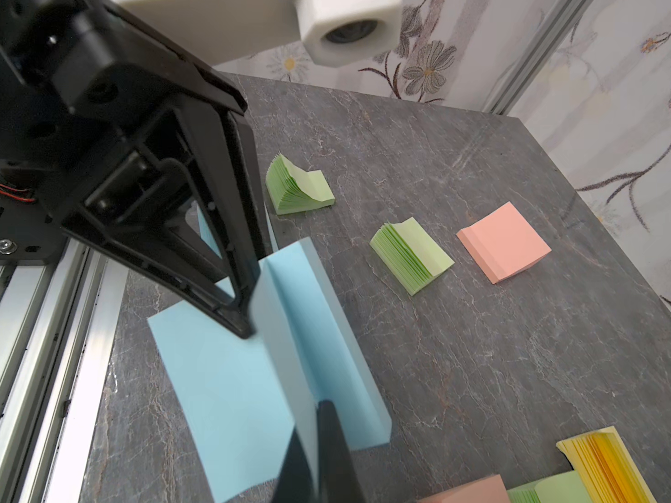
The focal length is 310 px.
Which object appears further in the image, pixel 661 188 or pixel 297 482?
pixel 661 188

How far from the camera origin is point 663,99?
0.498 meters

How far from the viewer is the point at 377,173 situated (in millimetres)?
477

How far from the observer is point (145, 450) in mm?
222

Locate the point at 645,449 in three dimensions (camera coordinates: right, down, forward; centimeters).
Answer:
(31.7, 19.1, 34.4)

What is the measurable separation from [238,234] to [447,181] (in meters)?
0.473

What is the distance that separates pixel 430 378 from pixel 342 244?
16.6 cm

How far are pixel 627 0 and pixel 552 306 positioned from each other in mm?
510

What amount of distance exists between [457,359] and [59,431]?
35.4 centimetres

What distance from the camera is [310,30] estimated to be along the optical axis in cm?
9.9

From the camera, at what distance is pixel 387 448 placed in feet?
0.890

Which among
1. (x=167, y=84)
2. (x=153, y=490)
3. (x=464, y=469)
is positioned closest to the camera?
(x=167, y=84)

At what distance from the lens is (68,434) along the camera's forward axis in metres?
0.214

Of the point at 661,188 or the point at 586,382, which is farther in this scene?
the point at 661,188

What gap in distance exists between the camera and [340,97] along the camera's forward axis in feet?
1.871

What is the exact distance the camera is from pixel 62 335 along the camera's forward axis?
0.244m

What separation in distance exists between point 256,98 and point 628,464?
60.5 centimetres

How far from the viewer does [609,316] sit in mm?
443

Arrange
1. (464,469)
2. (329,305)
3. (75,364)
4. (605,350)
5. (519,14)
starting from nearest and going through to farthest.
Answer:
(329,305) < (75,364) < (464,469) < (605,350) < (519,14)

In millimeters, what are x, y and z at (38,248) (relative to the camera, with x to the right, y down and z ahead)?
(-274, -2, 264)

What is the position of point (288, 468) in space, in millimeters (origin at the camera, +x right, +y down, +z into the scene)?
(-11, 46, 70)

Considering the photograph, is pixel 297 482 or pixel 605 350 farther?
pixel 605 350

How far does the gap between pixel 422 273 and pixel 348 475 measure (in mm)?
298
